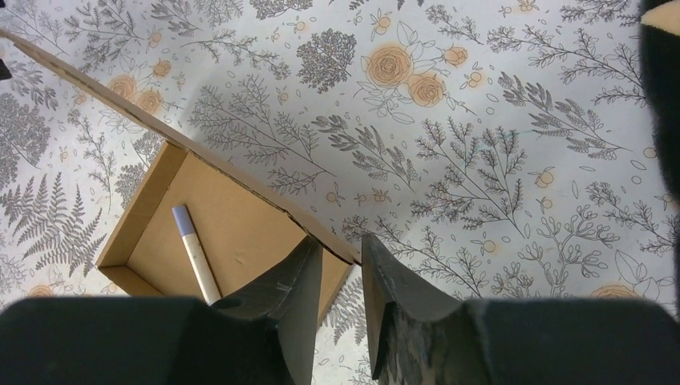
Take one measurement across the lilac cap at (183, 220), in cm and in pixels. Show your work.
Actual size ≈ 2.9 cm
Endpoints: (178, 206), (188, 234)
Size in the image = √((188 - 178)² + (234 - 206)²) = 30 px
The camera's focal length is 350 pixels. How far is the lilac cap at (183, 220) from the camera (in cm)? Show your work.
Distance = focal length · actual size / size in the image = 350 · 2.9 / 30 = 33.8 cm
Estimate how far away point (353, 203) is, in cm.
30.0
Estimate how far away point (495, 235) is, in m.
0.27
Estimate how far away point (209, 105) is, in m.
0.34
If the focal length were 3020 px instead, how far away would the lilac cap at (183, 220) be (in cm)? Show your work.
Distance = focal length · actual size / size in the image = 3020 · 2.9 / 30 = 291.9 cm
